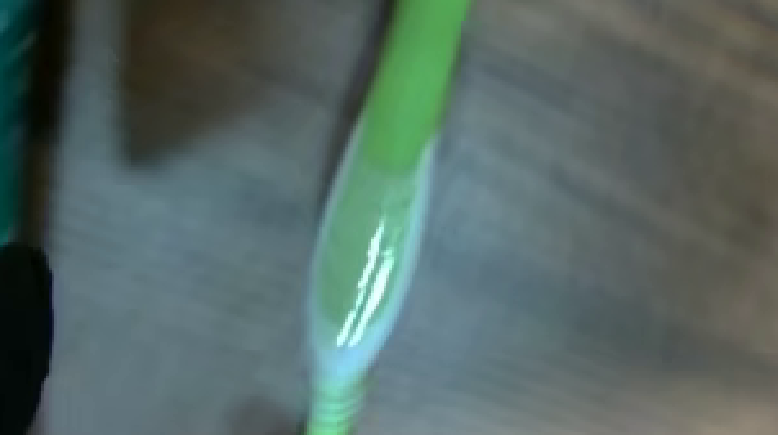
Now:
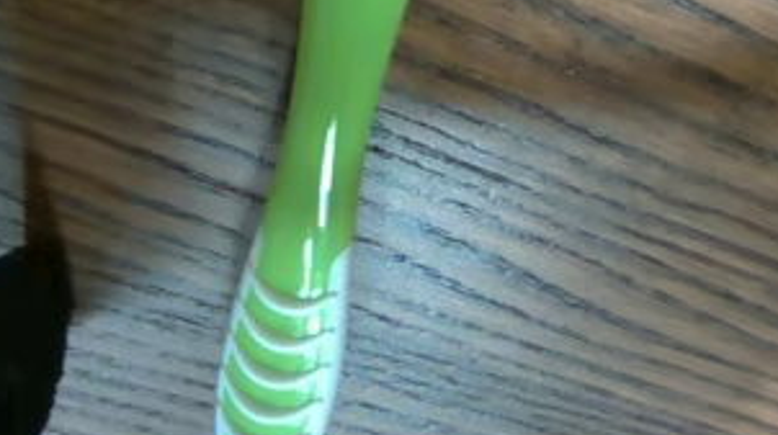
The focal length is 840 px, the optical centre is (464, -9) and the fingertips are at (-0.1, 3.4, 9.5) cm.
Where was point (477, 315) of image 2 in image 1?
[531, 226]
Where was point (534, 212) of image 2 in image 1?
[590, 123]
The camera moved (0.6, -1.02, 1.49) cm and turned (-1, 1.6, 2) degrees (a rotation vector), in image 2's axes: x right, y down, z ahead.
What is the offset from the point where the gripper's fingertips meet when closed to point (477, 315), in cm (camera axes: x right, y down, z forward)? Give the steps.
In image 1: (531, 226)
Lens distortion: small
Corrected for the turn = (531, 226) rotated by (1, -1.6, -2) degrees = (515, 208)
Parallax in y = 208 − 315 = -107 px
Pixels from centre = 208 − (-9) = 217 px
Depth = (focal length × move down − pixels from centre × move ahead) ÷ parallax = (840 × (-1.02) − 217 × 1.49) ÷ (-107) = (-856.8 − 323.33) ÷ (-107) = -1180.13 ÷ (-107) = 11.0 cm
Right of the camera = (x − centre x) × depth ÷ focal length = (477 − 464) × 11.0 ÷ 840 = 0.2 cm
Down from the camera = (y − centre y) × depth ÷ focal length = (315 − (-9)) × 11.0 ÷ 840 = 4.2 cm
Offset = (right, down, depth) − fingertips = (0.2, 4.2, 11.0) − (-0.1, 3.4, 9.5) = (0.3, 0.8, 1.5) cm
Is that point where the fingertips would close? maybe
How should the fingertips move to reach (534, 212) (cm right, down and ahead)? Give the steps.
In image 1: (590, 123)
Lens distortion: small
Corrected for the turn = (590, 123) rotated by (1, -1.6, -2) degrees = (570, 104)
Parallax in y = 104 − 212 = -108 px
Pixels from centre = 104 − (-9) = 113 px
Depth = (focal length × move down − pixels from centre × move ahead) ÷ parallax = (840 × (-1.02) − 113 × 1.49) ÷ (-108) = (-856.8 − 168.37) ÷ (-108) = -1025.17 ÷ (-108) = 9.5 cm
Right of the camera = (x − centre x) × depth ÷ focal length = (534 − 464) × 9.5 ÷ 840 = 0.8 cm
Down from the camera = (y − centre y) × depth ÷ focal length = (212 − (-9)) × 9.5 ÷ 840 = 2.5 cm
Offset = (right, down, depth) − fingertips = (0.8, 2.5, 9.5) − (-0.1, 3.4, 9.5) = (0.9, -0.9, 0.0) cm
Is that point where the fingertips would close? yes
